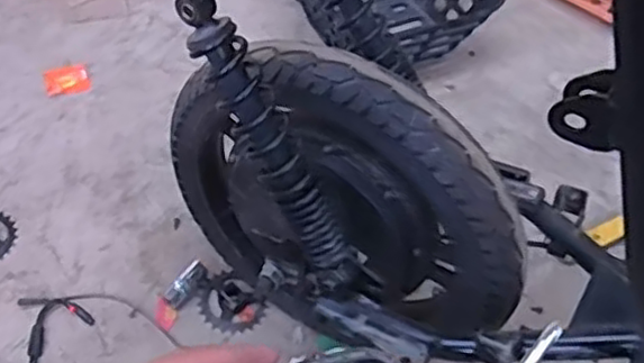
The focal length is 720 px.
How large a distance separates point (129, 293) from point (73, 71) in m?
0.432

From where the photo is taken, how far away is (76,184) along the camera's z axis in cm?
101.6

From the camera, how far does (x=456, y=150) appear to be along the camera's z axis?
0.625 metres

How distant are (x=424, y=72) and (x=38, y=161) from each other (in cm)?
65.6

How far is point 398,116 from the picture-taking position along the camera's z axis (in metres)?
0.623

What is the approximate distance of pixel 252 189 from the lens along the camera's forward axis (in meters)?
0.786

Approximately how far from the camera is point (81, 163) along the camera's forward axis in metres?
1.038

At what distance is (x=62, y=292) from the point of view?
0.908 meters

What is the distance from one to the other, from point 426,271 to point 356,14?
26.6cm

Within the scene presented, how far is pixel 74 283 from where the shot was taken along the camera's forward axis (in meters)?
0.920

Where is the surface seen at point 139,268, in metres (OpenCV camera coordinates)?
(-0.247, 0.117, 0.950)

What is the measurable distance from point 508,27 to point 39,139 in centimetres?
82.2

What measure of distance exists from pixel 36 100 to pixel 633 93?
933 millimetres

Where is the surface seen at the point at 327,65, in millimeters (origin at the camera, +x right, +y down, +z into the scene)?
(2, -101, 640)

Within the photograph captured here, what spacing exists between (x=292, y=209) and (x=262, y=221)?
0.729 feet

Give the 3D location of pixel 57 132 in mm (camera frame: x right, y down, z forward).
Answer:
(-412, -78, 1071)

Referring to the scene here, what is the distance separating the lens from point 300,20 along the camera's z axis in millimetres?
1312

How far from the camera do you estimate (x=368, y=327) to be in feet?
2.143
